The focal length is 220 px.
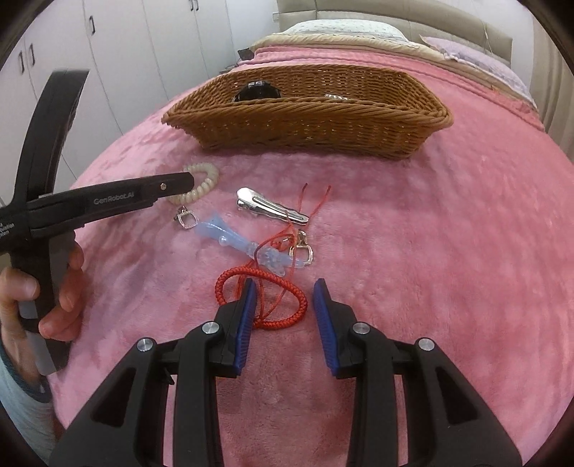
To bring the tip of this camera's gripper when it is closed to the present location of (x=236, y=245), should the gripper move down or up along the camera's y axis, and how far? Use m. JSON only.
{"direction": "up", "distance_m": 0.029}

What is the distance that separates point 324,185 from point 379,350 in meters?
0.134

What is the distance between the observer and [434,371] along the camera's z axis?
49mm

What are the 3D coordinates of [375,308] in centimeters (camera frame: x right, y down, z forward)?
(4.8, 4.0, 10.8)

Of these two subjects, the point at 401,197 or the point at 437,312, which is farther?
the point at 401,197

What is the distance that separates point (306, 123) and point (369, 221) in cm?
9.7

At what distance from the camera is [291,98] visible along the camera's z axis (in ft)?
0.494

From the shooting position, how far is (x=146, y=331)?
0.107 m

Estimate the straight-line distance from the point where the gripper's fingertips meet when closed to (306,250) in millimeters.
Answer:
30

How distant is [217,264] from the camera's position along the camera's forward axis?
134 millimetres

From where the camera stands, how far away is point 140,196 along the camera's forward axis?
0.110m

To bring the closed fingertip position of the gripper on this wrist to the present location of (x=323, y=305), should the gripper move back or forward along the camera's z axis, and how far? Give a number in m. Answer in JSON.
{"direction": "back", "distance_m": 0.034}

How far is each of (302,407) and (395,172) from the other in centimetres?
18.8

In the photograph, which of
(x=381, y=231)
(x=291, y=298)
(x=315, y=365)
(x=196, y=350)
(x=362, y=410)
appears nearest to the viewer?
(x=362, y=410)

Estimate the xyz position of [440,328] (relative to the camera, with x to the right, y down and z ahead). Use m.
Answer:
(0.086, 0.053, 0.093)

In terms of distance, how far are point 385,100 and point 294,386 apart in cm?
33.8

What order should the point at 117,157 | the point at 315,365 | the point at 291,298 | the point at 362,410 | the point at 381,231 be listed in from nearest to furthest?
1. the point at 362,410
2. the point at 315,365
3. the point at 291,298
4. the point at 381,231
5. the point at 117,157

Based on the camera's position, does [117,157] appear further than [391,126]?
Yes

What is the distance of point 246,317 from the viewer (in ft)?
0.288

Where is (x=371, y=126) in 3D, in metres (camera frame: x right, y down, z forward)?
(0.070, -0.088, 0.156)

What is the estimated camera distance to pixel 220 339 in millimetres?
72

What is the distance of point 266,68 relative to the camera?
26.8 cm

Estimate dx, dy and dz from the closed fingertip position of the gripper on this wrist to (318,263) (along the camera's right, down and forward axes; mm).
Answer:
(18, -19, 1)

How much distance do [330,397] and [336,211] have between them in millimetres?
118

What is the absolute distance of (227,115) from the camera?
165mm

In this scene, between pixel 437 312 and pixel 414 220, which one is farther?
pixel 414 220

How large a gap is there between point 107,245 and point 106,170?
0.199 m
